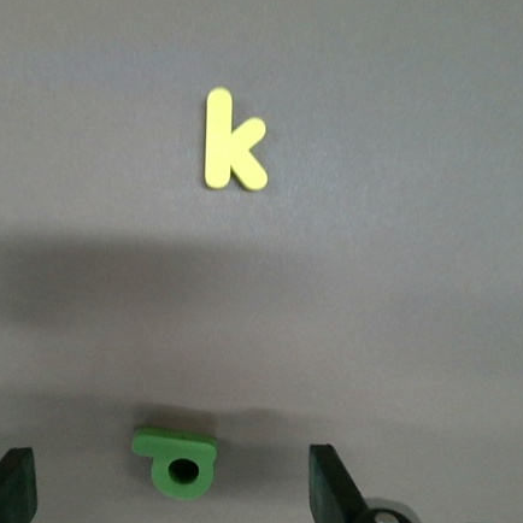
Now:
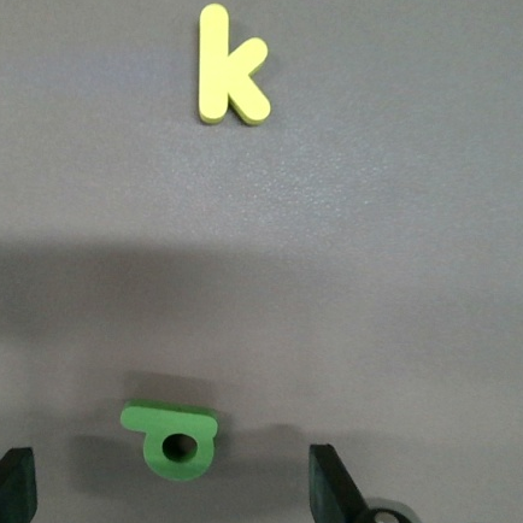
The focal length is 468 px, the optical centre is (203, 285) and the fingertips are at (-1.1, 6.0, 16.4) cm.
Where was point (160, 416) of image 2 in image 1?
[166, 443]
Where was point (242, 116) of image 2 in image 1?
[243, 184]
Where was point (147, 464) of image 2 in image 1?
[154, 484]
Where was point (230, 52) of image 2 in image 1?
[233, 130]
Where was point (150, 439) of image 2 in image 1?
[157, 462]
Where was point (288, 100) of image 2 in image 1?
[284, 168]
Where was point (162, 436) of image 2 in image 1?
[167, 461]
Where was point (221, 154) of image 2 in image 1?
[223, 213]
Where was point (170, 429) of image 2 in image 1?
[175, 454]
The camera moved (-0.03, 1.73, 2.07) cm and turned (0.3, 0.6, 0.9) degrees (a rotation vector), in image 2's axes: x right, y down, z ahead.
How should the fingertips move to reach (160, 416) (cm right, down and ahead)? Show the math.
In image 1: (166, 443)
Lens distortion: small
With the camera's turn undone = (166, 443) rotated by (-0.3, -0.6, -0.9) degrees = (164, 446)
Parallax in y = 446 - 416 = 30 px
Pixels from centre = 446 - 285 = 161 px
Depth = (focal length * move down - pixels from centre * move ahead) / parallax = (468 * 1.73 - 161 * 2.07) / 30 = (809.64 - 333.27) / 30 = 476.37 / 30 = 15.9 cm
Right of the camera = (x - centre x) * depth / focal length = (160 - 203) * 15.9 / 468 = -1.5 cm
Down from the camera = (y - centre y) * depth / focal length = (416 - 285) * 15.9 / 468 = 4.5 cm
Offset = (right, down, depth) - fingertips = (-1.5, 4.5, 15.9) - (-1.1, 6.0, 16.4) = (-0.4, -1.5, -0.5) cm
If I closed now, would that point be between the fingertips? maybe
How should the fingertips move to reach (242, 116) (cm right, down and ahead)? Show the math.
In image 1: (243, 184)
Lens distortion: small
With the camera's turn undone = (243, 184) rotated by (-0.3, -0.6, -0.9) degrees = (236, 186)
Parallax in y = 186 - 116 = 70 px
Pixels from centre = 186 - 285 = -99 px
Depth = (focal length * move down - pixels from centre * move ahead) / parallax = (468 * 1.73 - (-99) * 2.07) / 70 = (809.64 - (-204.93)) / 70 = 1014.57 / 70 = 14.5 cm
Right of the camera = (x - centre x) * depth / focal length = (242 - 203) * 14.5 / 468 = 1.2 cm
Down from the camera = (y - centre y) * depth / focal length = (116 - 285) * 14.5 / 468 = -5.2 cm
Offset = (right, down, depth) - fingertips = (1.2, -5.2, 14.5) - (-1.1, 6.0, 16.4) = (2.3, -11.2, -1.9) cm
If I closed now, would that point be between the fingertips? no
